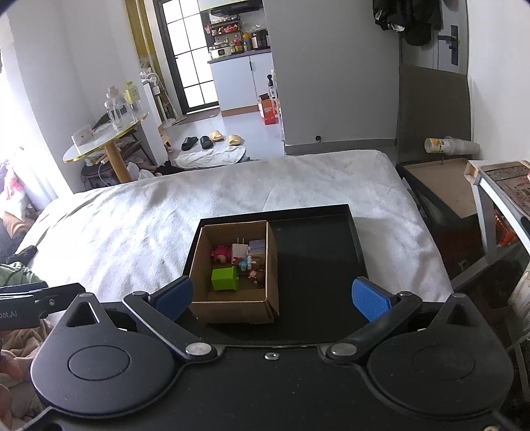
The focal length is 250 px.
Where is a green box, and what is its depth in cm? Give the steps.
Position in the image: (225, 278)
Endpoints: (225, 268), (225, 290)
Size in pixels = 290 - 268 = 22 px
True size ~ 4.4 cm
Distance = focal length * true size / size in pixels = 250 * 4.4 / 22 = 50.0 cm
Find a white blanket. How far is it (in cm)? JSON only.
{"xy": [122, 240], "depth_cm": 70.0}
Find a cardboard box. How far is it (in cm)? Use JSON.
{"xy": [254, 304], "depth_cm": 37.5}
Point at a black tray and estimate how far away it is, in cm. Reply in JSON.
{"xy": [321, 261], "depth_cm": 52.0}
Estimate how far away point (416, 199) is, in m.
0.721
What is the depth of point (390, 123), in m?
1.597
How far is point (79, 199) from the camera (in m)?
0.994
